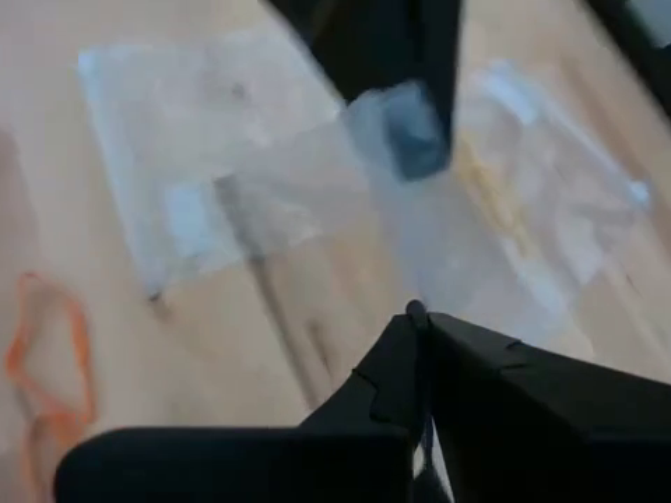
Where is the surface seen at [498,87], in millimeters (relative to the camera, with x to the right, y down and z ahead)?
(123, -124, 333)

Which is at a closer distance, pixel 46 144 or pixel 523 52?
pixel 46 144

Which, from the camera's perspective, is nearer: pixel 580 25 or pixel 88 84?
pixel 88 84

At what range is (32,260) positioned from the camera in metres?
0.244

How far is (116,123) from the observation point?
27.8cm

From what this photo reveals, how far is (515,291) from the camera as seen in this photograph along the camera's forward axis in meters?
0.277

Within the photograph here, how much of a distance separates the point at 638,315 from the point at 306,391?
222mm

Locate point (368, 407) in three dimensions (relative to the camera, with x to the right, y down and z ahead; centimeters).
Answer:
(0.5, 2.2, 6.3)

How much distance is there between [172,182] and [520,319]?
0.224 meters

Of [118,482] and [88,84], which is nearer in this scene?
[118,482]

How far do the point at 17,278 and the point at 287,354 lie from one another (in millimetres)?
141

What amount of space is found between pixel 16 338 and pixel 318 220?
0.534ft

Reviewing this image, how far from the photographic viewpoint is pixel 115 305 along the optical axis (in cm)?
24.2

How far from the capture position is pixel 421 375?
8.0 cm

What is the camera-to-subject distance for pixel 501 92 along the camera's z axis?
0.332 m

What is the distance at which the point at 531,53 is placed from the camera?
13.85 inches

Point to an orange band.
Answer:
[46,366]

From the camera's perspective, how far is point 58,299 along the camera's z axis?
24.0 centimetres
